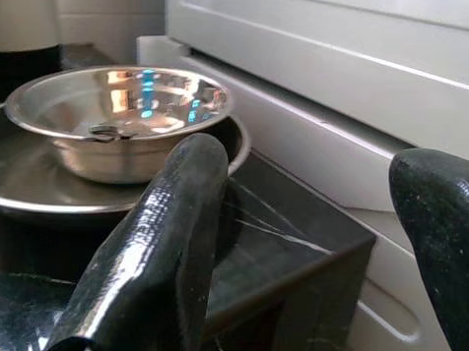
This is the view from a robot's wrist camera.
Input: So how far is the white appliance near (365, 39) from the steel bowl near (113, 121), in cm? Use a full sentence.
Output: The real-world distance between the white appliance near (365, 39) and the steel bowl near (113, 121) is approximately 20.0 cm.
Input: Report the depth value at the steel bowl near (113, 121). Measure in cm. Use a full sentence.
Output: Relative to the camera, the steel bowl near (113, 121) sits at a depth of 30.1 cm.
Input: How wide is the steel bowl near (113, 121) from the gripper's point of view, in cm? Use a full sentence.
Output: Edge to edge, the steel bowl near (113, 121) spans 11.3 cm.
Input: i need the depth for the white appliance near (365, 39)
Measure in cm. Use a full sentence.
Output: The camera sees the white appliance near (365, 39) at a depth of 28.8 cm.
